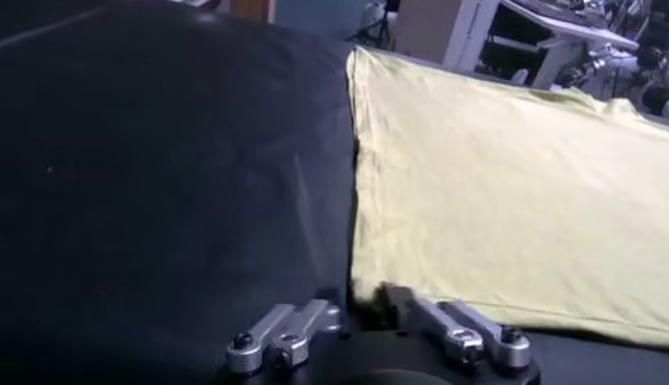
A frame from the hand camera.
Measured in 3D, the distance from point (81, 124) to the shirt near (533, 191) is thirty-nine centimetres.
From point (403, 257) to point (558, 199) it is nineteen centimetres.
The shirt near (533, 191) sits thirty-seven centimetres from the camera.
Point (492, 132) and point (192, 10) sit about forty-seven centimetres from each other.
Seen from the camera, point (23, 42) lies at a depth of forty-one centimetres.
